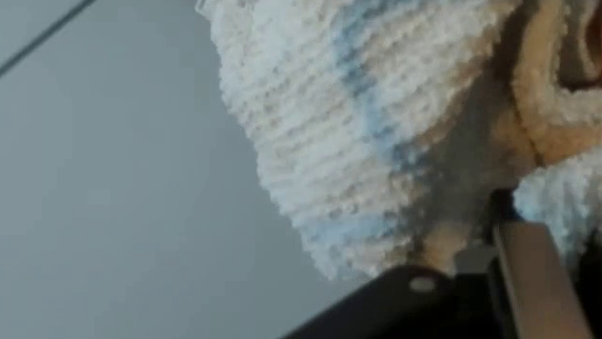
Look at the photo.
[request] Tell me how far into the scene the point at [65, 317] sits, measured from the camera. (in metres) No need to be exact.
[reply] 0.78
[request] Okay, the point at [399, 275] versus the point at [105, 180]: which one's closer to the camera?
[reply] point at [399, 275]
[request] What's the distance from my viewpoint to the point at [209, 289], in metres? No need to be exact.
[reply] 0.80
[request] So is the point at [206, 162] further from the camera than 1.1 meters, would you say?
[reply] No
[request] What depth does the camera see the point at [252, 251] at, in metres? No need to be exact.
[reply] 0.82
